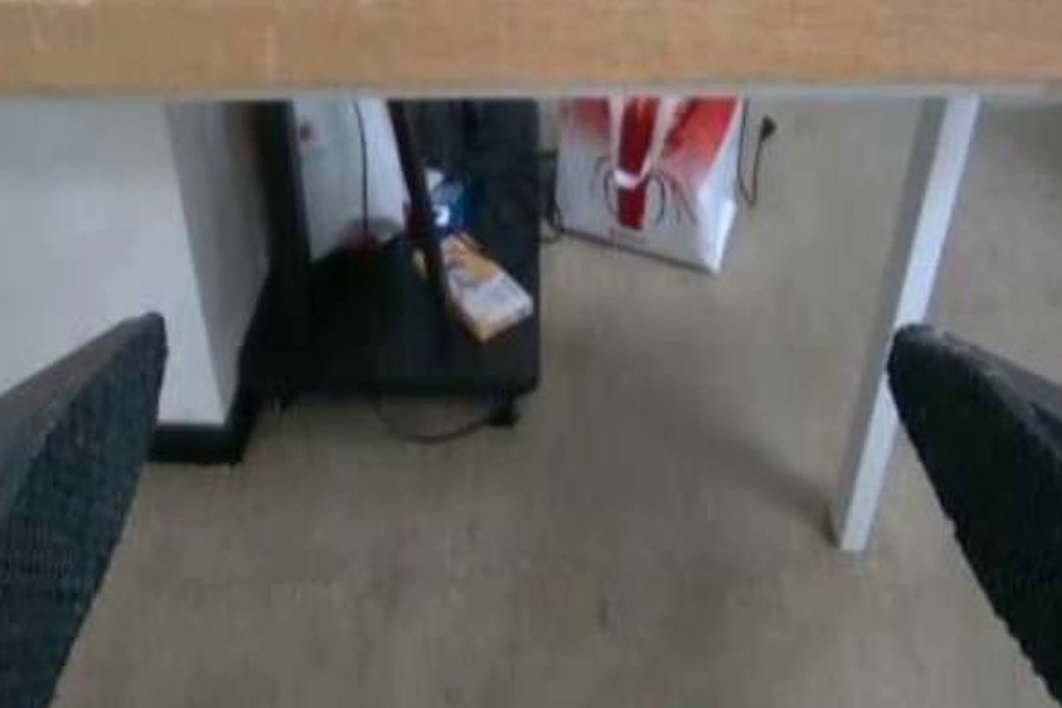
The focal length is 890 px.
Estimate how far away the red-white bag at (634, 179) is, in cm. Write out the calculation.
Real size ≈ 28.5 cm
Edges: (556, 175), (736, 186)
Size in pixels = √((736 − 556)² + (186 − 175)²) = 180 px
Depth = focal length × real size ÷ size in pixels = 890 × 28.5 ÷ 180 = 140.9 cm
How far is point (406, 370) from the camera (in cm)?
117.5
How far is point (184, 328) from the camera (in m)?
1.08
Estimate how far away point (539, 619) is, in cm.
98.5
